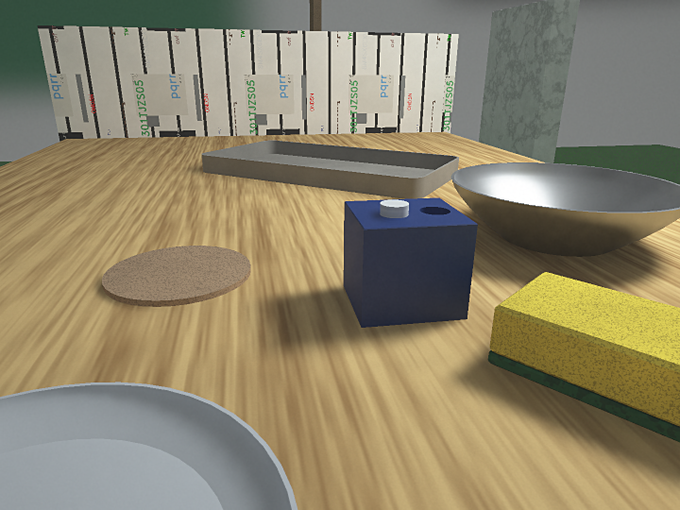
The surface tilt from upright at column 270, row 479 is 45 deg.
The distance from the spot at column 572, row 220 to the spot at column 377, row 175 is 25.1 centimeters.
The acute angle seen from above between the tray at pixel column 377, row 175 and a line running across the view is 28 deg.
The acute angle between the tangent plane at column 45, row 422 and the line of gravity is 64 deg.
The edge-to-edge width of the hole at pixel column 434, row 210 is 1.7 centimeters.
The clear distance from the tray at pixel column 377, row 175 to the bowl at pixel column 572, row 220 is 7.4 centimeters.
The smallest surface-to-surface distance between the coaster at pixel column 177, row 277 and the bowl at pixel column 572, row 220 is 16.9 centimeters.
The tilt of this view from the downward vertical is 69 deg.
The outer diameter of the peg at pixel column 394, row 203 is 1.6 centimeters.
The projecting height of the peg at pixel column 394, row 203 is 0.6 centimeters.
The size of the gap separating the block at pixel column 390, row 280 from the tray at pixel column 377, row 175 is 21.5 centimeters.
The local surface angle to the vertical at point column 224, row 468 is 65 deg.
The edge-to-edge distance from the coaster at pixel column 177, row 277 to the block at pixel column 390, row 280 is 6.4 centimeters.
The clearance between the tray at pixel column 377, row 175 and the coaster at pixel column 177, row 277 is 22.2 centimeters.
